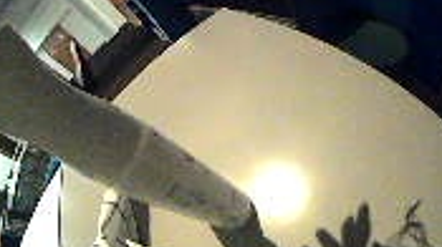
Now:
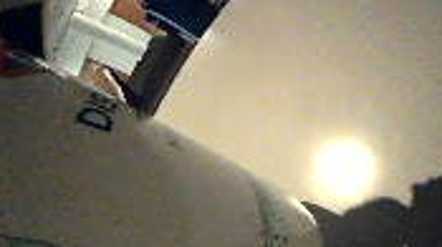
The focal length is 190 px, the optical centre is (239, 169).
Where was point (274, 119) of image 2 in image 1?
[200, 114]
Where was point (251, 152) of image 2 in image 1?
[182, 131]
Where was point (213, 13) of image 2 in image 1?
[191, 23]
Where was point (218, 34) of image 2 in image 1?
[187, 45]
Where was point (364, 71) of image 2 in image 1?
[257, 95]
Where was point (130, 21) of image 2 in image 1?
[111, 1]
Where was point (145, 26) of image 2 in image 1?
[124, 10]
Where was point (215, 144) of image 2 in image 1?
[161, 125]
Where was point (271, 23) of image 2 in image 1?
[220, 53]
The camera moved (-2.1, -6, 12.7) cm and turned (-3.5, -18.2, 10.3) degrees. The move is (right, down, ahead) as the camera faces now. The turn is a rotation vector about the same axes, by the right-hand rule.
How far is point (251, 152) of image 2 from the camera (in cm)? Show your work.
In image 1: (182, 131)
Lens distortion: small
Corrected for the turn = (182, 131) rotated by (3.5, 18.2, -10.3) degrees = (237, 126)
Parallax in y = 126 - 152 = -26 px
Pixels from centre = 126 - 169 = -43 px
Depth = (focal length × move down - pixels from centre × move ahead) / parallax = (190 × (-6) - (-43) × 12.7) / (-26) = (-1140 - (-546.1)) / (-26) = -593.9 / (-26) = 22.8 cm
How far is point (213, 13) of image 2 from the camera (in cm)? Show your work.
In image 1: (191, 23)
Lens distortion: too large to triangulate
Depth by eye ≈ 186.0 cm
